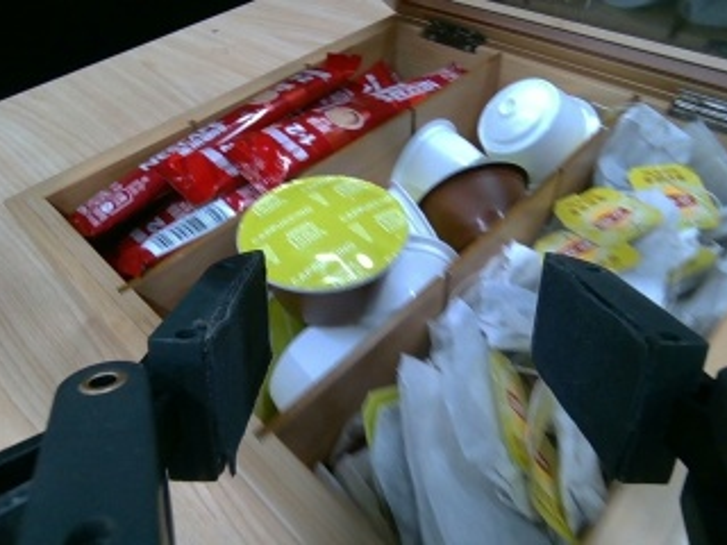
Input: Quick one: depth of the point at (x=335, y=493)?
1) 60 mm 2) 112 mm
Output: 2
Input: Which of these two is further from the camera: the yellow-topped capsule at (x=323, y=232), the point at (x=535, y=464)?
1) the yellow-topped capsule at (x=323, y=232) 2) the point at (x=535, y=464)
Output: 1
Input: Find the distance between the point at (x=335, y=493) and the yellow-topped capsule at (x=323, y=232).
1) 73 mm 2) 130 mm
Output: 1
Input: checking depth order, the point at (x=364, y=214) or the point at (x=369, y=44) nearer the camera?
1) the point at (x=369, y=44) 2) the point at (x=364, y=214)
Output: 2
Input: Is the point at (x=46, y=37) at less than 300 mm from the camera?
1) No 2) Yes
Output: 1
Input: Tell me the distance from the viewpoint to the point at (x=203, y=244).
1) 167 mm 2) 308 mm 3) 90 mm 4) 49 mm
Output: 1
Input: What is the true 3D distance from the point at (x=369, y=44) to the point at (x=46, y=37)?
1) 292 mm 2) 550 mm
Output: 2
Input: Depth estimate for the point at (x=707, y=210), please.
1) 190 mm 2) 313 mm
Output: 1
